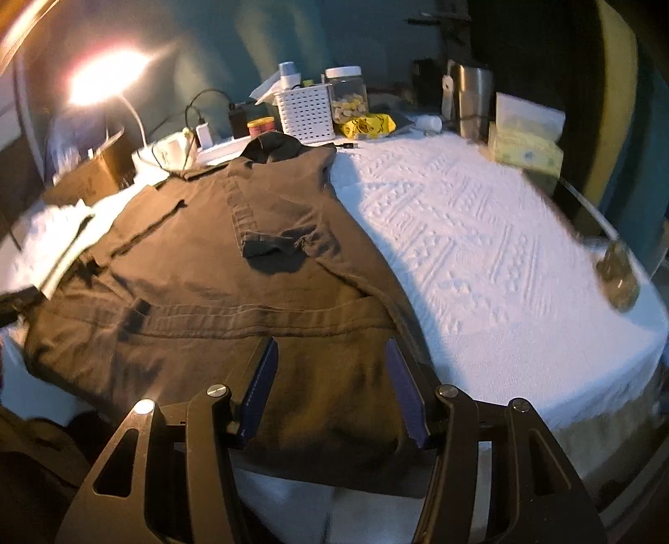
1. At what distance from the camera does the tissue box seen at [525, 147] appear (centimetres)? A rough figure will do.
27 centimetres
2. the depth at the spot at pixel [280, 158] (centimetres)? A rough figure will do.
36 centimetres
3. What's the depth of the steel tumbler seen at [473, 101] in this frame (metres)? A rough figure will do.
0.34 metres
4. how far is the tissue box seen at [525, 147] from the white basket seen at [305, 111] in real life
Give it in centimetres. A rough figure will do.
37 centimetres
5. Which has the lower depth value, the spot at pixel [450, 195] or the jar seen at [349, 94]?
the spot at pixel [450, 195]
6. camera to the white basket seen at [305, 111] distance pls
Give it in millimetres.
399 millimetres
